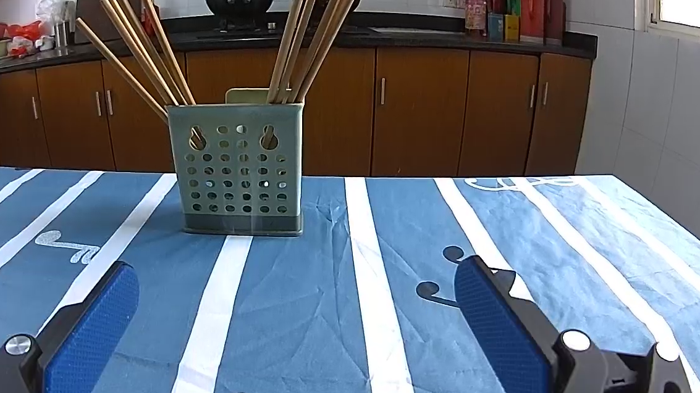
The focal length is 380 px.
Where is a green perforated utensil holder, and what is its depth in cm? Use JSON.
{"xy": [235, 151], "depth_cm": 35.8}
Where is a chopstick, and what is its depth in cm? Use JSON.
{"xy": [296, 9], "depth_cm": 27.8}
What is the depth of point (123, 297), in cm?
10.2
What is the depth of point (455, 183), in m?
0.511
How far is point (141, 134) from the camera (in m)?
1.516
